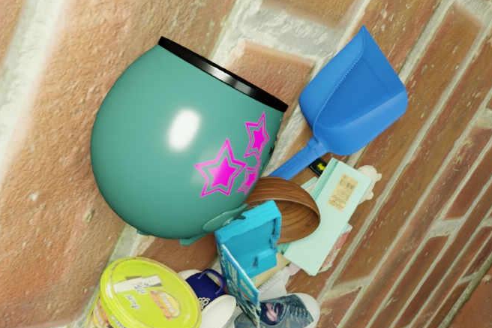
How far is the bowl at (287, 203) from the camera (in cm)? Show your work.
Opposite edges: (260, 178), (309, 235)
Real size ~ 11.5 cm
Size in the image = sqrt((309 - 260)**2 + (235 - 178)**2) = 75 px
Focal length ~ 690 px
Depth = focal length * real size / size in the image = 690 * 11.5 / 75 = 105.8 cm
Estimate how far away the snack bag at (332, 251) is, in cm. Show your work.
Opposite edges: (352, 228), (308, 274)
Real size ~ 13.1 cm
Size in the image = sqrt((352 - 308)**2 + (274 - 228)**2) = 64 px
Depth = focal length * real size / size in the image = 690 * 13.1 / 64 = 141.2 cm
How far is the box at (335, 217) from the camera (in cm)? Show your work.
Opposite edges: (348, 166), (293, 264)
Real size ~ 18.8 cm
Size in the image = sqrt((348 - 293)**2 + (264 - 166)**2) = 112 px
Depth = focal length * real size / size in the image = 690 * 18.8 / 112 = 115.8 cm
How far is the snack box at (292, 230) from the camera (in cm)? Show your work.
Opposite edges: (262, 177), (272, 275)
Real size ~ 17.3 cm
Size in the image = sqrt((272 - 262)**2 + (275 - 177)**2) = 99 px
Depth = focal length * real size / size in the image = 690 * 17.3 / 99 = 120.6 cm
